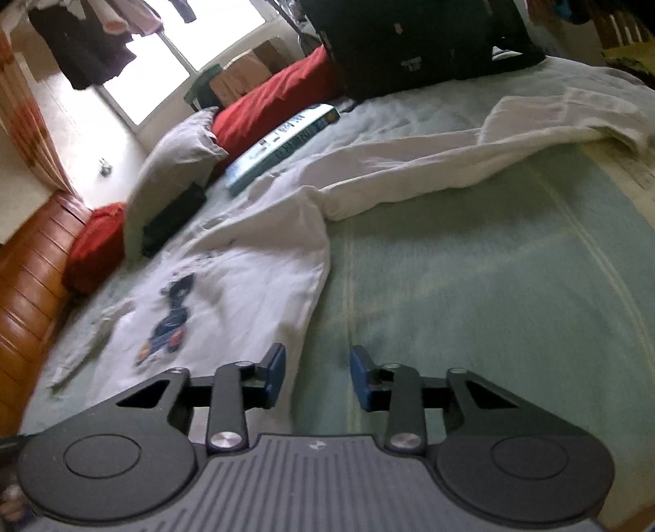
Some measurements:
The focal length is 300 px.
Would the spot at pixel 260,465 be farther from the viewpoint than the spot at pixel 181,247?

no

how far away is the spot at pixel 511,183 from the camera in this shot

about 174 mm

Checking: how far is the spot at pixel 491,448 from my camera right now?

about 48 mm

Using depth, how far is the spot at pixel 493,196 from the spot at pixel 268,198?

about 274 mm

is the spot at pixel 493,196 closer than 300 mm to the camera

yes

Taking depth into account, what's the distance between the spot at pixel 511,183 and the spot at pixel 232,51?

about 2518 mm

